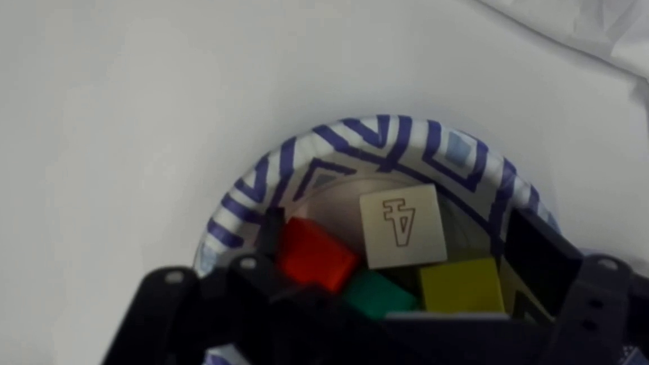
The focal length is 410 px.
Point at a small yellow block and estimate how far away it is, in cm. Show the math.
Pixel: (461, 283)
Edge pixels: (423, 294), (499, 284)
Apparent size = sqrt((499 - 423)^2 + (294 - 284)^2) = 77 px
True size: about 3.2 cm
Depth = focal length * true size / apparent size = 410 * 3.2 / 77 = 17.0 cm
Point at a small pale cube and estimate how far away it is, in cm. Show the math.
Pixel: (403, 233)
Edge pixels: (363, 232), (441, 221)
Apparent size = sqrt((441 - 363)^2 + (232 - 221)^2) = 79 px
True size: about 3.3 cm
Depth = focal length * true size / apparent size = 410 * 3.3 / 79 = 17.1 cm
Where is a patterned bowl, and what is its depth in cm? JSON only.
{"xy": [383, 151], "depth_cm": 17.2}
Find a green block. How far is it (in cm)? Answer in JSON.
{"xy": [373, 295], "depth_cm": 17.7}
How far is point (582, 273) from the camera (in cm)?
10.9
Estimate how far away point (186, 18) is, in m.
0.200
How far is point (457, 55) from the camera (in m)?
0.203
